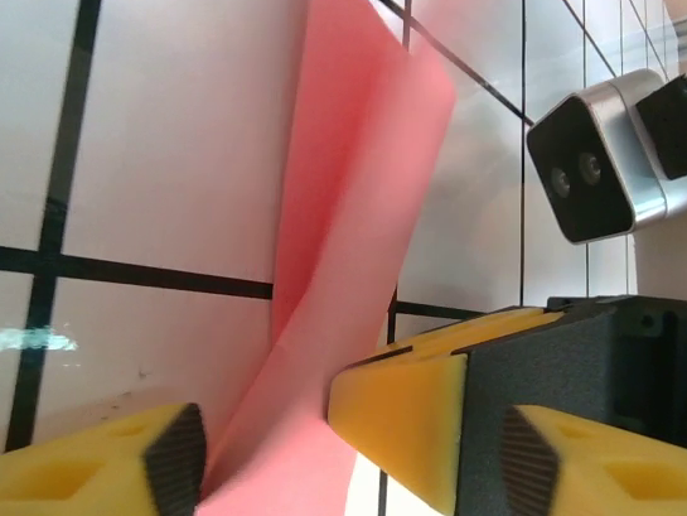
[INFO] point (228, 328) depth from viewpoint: 4.5 inches
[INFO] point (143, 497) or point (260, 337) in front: point (143, 497)
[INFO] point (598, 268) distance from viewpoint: 12.8 inches
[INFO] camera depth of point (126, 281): 3.8 inches
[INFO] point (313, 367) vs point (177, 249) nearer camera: point (177, 249)
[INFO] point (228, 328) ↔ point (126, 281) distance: 1.0 inches
